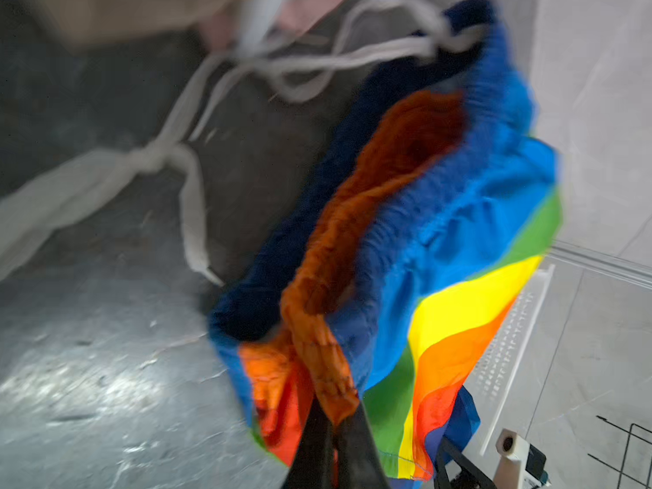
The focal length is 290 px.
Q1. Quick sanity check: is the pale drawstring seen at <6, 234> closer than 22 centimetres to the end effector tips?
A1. Yes.

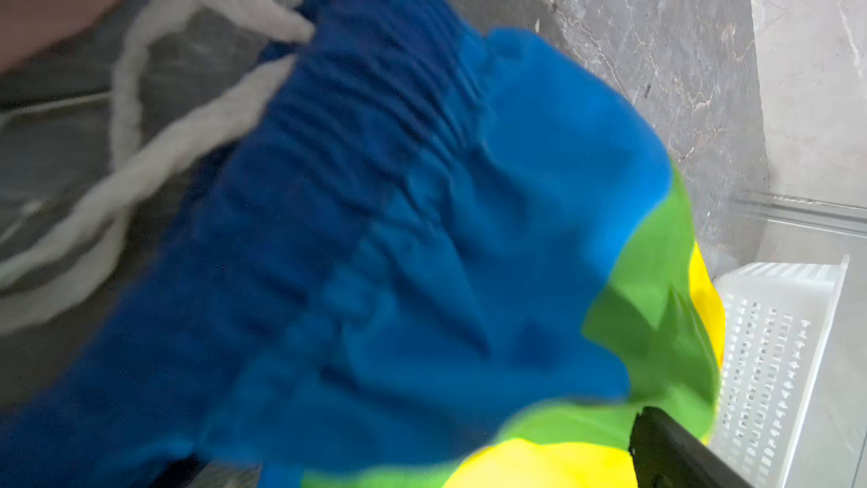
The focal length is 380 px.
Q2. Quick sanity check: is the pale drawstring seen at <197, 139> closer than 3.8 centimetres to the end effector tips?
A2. No.

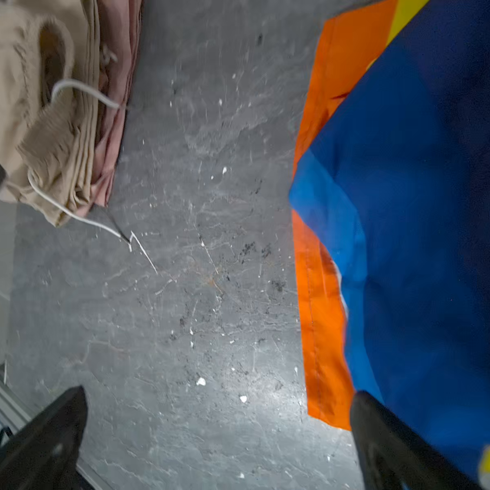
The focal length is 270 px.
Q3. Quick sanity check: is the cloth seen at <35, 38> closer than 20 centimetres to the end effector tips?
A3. No.

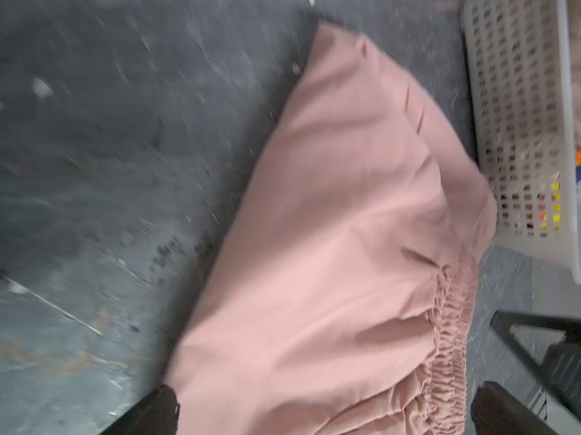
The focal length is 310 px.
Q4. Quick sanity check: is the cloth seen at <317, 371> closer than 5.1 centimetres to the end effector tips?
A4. No.

